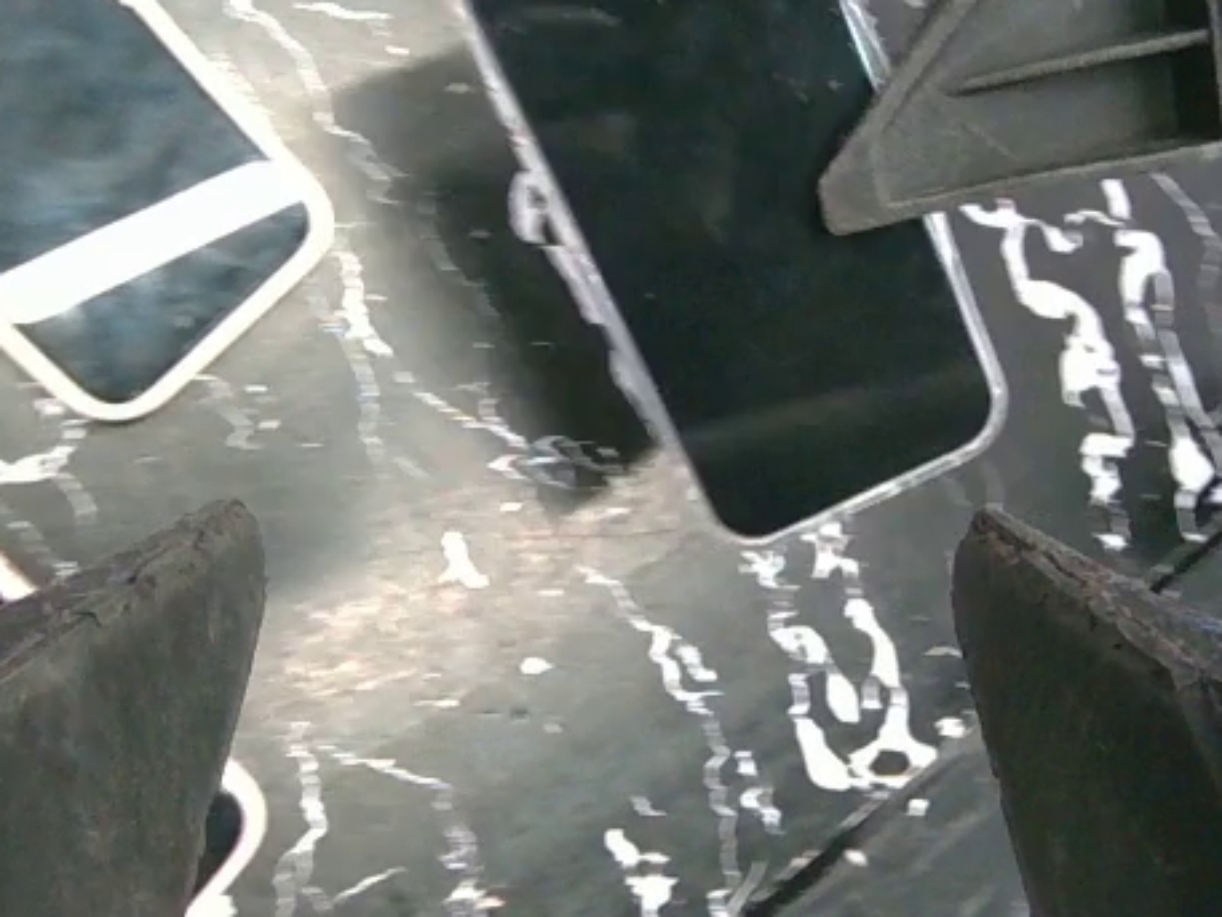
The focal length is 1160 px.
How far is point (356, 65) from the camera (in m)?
0.295
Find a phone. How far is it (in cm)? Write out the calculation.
Position in the image: (725, 172)
Opposite edges: (569, 235), (853, 125)
Size in the image = √((853 - 569)² + (235 - 125)²) = 305 px
Real size ≈ 6.3 cm
Depth = focal length × real size / size in the image = 1160 × 6.3 / 305 = 24.0 cm
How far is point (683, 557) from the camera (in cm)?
32.8
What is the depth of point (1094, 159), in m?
0.233
